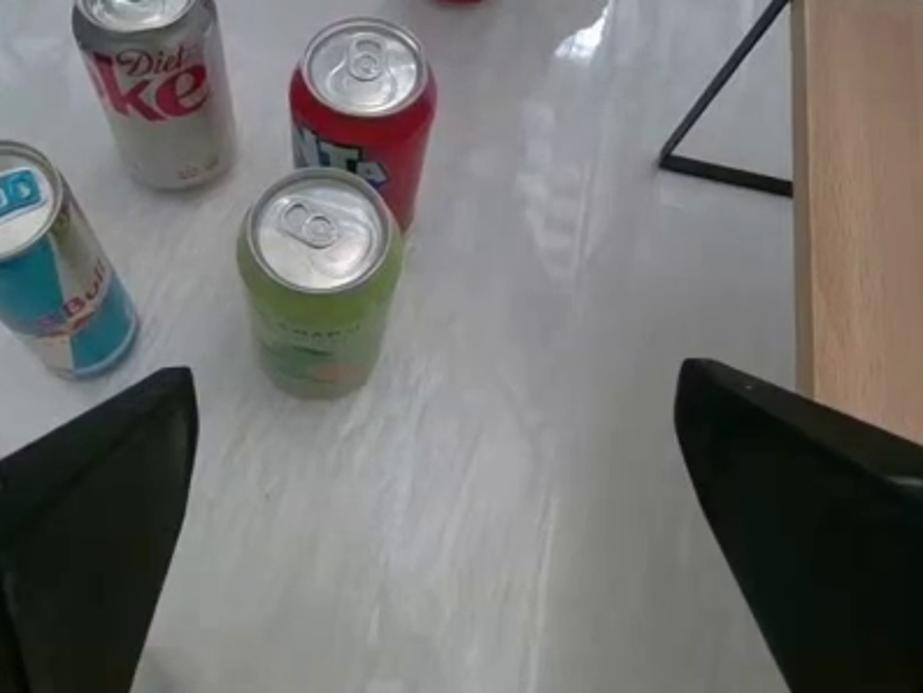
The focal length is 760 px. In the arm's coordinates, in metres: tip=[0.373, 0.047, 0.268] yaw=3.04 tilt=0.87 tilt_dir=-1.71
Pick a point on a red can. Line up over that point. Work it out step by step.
Red can: pixel (363, 77)
Where the gripper would land: (364, 609)
Offset right in the image ≈ -0.009 m
Offset up in the image ≈ 0.194 m
Image right, in the arm's axes = (cos(yaw), sin(yaw)) = (cos(3.04), sin(3.04)) = (-0.995, 0.101)
Image up, in the arm's axes = (-sin(yaw), cos(yaw)) = (-0.101, -0.995)
Move = offset right * image right + offset up * image up = -0.009 * (-0.995, 0.101) + 0.194 * (-0.101, -0.995) = (-0.011, -0.194) m
Goal = tip + move = (0.373, 0.047) + (-0.011, -0.194) = (0.362, -0.147) m
Distance to move = sqrt((-0.011)^2 + (-0.194)^2) = 0.194 m
Already lined up (within 0.02 m)? 0.194 >= 0.02, so no
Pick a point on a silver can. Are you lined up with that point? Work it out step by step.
Silver can: pixel (147, 31)
Where the gripper would land: (364, 609)
Offset right in the image ≈ -0.102 m
Offset up in the image ≈ 0.215 m
Image right, in the arm's axes = (cos(yaw), sin(yaw)) = (cos(3.04), sin(3.04)) = (-0.995, 0.101)
Image up, in the arm's axes = (-sin(yaw), cos(yaw)) = (-0.101, -0.995)
Move = offset right * image right + offset up * image up = -0.102 * (-0.995, 0.101) + 0.215 * (-0.101, -0.995) = (0.080, -0.224) m
Goal = tip + move = (0.373, 0.047) + (0.080, -0.224) = (0.453, -0.177) m
Distance to move = sqrt(0.080^2 + (-0.224)^2) = 0.238 m
Lined up (within 0.02 m)? 0.238 >= 0.02, so no
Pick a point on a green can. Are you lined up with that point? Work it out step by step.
Green can: pixel (317, 238)
Where the gripper would land: (364, 609)
Offset right in the image ≈ -0.025 m
Offset up in the image ≈ 0.118 m
Image right, in the arm's axes = (cos(yaw), sin(yaw)) = (cos(3.04), sin(3.04)) = (-0.995, 0.101)
Image up, in the arm's axes = (-sin(yaw), cos(yaw)) = (-0.101, -0.995)
Move = offset right * image right + offset up * image up = -0.025 * (-0.995, 0.101) + 0.118 * (-0.101, -0.995) = (0.013, -0.120) m
Goal = tip + move = (0.373, 0.047) + (0.013, -0.120) = (0.386, -0.073) m
Distance to move = sqrt(0.013^2 + (-0.120)^2) = 0.121 m
Lined up (within 0.02 m)? 0.121 >= 0.02, so no
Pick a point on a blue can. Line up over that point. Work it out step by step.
Blue can: pixel (3, 224)
Where the gripper would land: (364, 609)
Offset right in the image ≈ -0.137 m
Offset up in the image ≈ 0.112 m
Image right, in the arm's axes = (cos(yaw), sin(yaw)) = (cos(3.04), sin(3.04)) = (-0.995, 0.101)
Image up, in the arm's axes = (-sin(yaw), cos(yaw)) = (-0.101, -0.995)
Move = offset right * image right + offset up * image up = -0.137 * (-0.995, 0.101) + 0.112 * (-0.101, -0.995) = (0.125, -0.125) m
Goal = tip + move = (0.373, 0.047) + (0.125, -0.125) = (0.498, -0.078) m
Distance to move = sqrt(0.125^2 + (-0.125)^2) = 0.177 m
Already lined up (within 0.02 m)? 0.177 >= 0.02, so no
